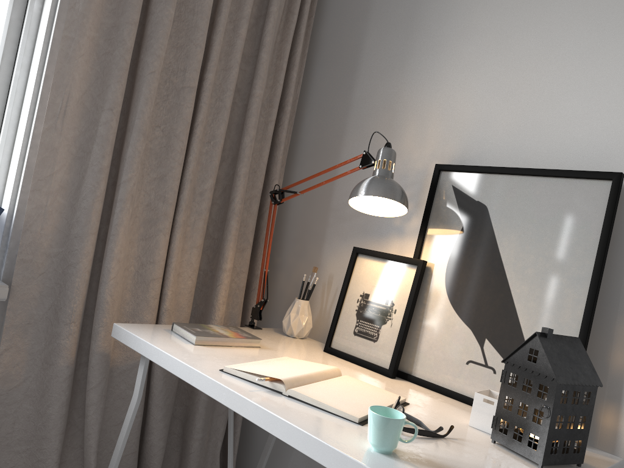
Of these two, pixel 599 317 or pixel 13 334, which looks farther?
pixel 13 334

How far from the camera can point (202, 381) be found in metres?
1.15

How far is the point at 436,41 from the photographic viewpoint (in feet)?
5.56

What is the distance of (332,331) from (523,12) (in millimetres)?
1065

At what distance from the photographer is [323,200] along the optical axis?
1933 mm

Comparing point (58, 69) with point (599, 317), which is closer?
point (599, 317)

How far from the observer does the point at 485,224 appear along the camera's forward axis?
143 centimetres

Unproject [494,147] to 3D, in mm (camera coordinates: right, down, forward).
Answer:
(508, -236, 1503)

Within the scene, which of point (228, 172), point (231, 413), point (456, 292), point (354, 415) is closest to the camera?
point (354, 415)

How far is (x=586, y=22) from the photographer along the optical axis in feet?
4.53

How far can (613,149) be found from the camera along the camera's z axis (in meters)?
1.29

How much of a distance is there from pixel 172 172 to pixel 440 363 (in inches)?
38.6

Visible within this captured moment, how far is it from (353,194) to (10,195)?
3.15 ft

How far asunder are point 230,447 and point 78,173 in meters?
0.89

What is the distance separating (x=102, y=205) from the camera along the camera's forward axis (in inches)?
61.1

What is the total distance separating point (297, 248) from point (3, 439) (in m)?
1.07

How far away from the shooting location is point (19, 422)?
153 cm

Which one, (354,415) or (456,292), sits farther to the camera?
(456,292)

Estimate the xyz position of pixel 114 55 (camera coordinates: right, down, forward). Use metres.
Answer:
(-0.56, -0.50, 1.54)

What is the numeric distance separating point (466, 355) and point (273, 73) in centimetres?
120

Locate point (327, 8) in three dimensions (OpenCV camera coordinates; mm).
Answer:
(60, -859, 2074)

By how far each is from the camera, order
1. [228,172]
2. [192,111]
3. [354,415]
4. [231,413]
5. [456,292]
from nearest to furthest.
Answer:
[354,415] → [456,292] → [231,413] → [192,111] → [228,172]

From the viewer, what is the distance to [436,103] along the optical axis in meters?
1.66
